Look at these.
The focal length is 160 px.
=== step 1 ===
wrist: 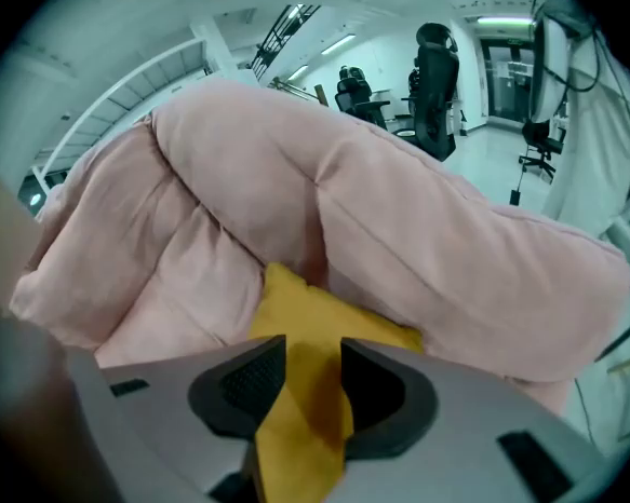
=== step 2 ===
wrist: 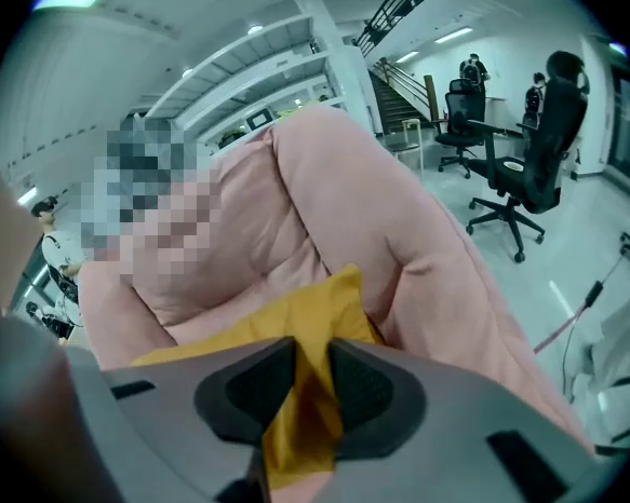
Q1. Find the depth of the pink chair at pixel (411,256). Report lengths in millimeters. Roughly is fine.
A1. 172

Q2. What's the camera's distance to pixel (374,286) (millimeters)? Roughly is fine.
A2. 220

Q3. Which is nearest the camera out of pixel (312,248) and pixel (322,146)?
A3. pixel (322,146)

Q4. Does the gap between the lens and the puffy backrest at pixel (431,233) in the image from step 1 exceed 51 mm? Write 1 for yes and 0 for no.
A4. 1

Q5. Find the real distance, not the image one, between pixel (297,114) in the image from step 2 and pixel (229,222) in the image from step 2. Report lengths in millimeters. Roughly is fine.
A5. 213

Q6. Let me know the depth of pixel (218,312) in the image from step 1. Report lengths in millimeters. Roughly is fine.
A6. 172

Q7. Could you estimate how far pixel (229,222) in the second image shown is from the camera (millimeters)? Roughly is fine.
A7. 237

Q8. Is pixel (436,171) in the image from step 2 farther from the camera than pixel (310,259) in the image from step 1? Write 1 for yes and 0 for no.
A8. 1

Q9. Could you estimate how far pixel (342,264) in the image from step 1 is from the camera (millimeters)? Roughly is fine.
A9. 175

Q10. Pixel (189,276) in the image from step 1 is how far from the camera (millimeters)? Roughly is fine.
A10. 170

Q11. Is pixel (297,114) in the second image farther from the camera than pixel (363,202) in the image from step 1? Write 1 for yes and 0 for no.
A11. 1

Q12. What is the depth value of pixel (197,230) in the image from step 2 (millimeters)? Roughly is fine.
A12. 225

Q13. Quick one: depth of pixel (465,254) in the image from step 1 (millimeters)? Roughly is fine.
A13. 98

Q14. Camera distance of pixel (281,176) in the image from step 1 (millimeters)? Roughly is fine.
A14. 158

